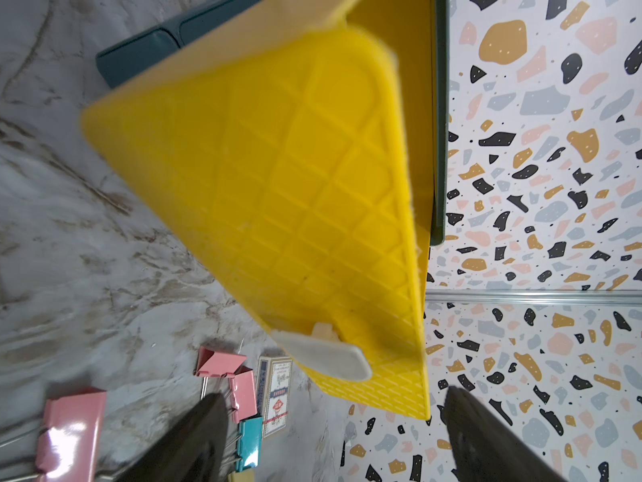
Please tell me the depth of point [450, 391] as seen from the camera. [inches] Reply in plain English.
3.4 inches.
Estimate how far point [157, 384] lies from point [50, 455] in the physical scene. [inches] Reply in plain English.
About 2.9 inches, straight-line.
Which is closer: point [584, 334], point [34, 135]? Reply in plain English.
It looks like point [34, 135] is nearer.
